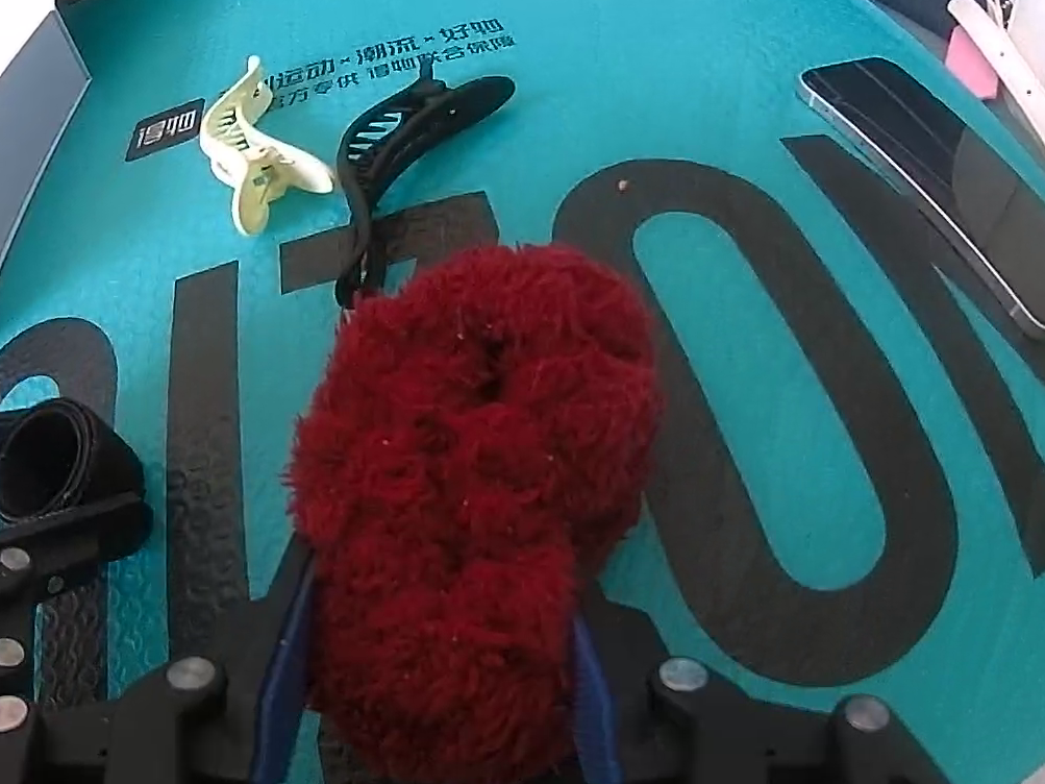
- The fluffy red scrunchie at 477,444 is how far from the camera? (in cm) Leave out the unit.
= 11
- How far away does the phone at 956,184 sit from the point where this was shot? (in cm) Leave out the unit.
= 17
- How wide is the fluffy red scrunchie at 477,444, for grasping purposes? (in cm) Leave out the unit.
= 6
